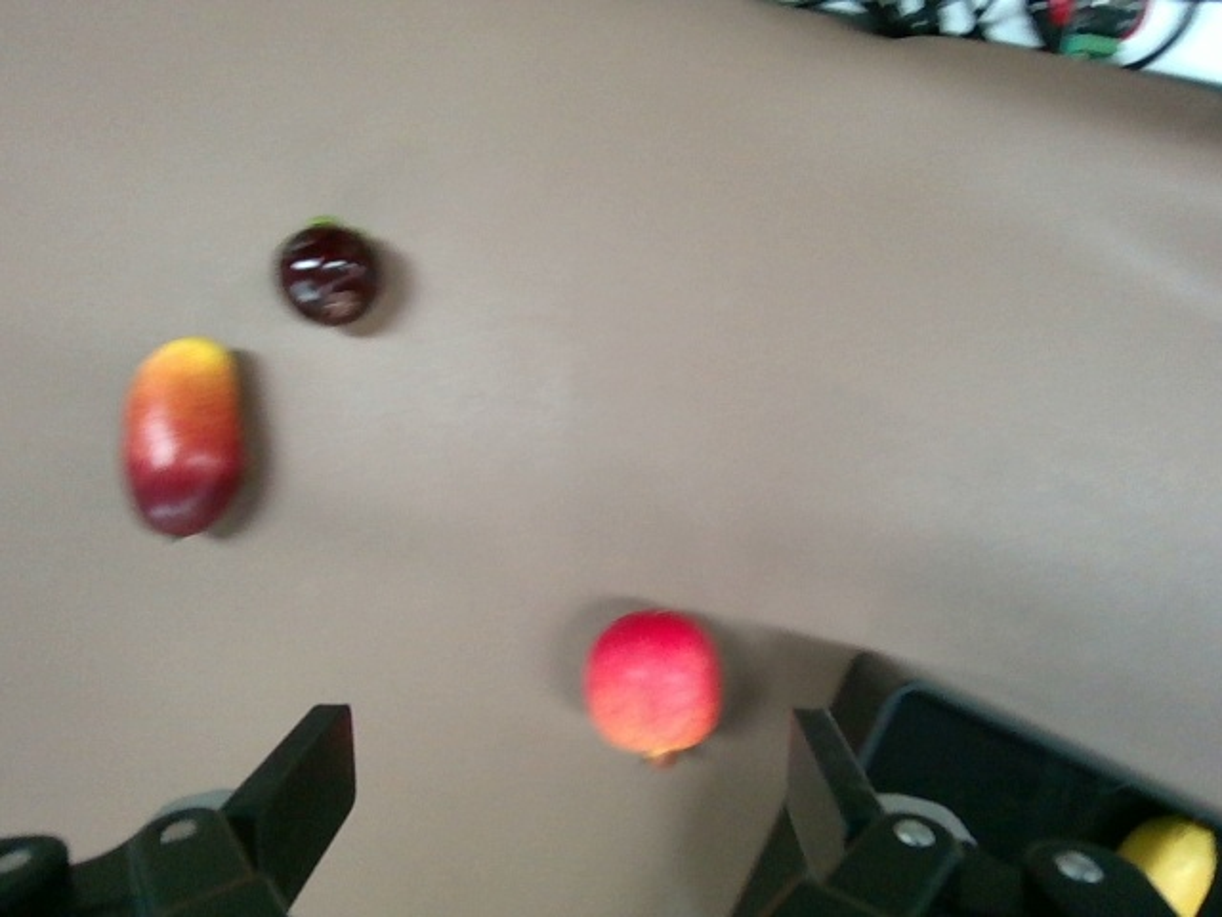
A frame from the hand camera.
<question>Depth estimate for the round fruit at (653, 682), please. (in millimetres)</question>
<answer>383 mm</answer>
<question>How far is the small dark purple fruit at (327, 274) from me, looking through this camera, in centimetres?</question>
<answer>42.3 cm</answer>
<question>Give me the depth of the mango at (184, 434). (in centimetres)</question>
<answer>43.0 cm</answer>
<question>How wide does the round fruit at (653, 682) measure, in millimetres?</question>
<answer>78 mm</answer>
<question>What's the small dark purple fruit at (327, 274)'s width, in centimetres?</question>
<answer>5.8 cm</answer>
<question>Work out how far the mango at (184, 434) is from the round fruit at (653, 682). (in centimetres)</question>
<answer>30.6 cm</answer>
